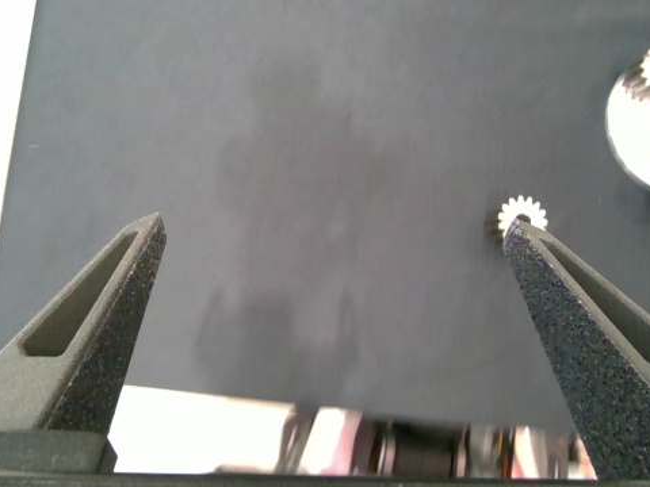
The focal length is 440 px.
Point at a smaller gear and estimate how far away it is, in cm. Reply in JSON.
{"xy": [520, 209], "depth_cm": 36.5}
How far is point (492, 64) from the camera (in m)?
0.398
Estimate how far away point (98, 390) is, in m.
0.083
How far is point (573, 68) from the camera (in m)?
0.402
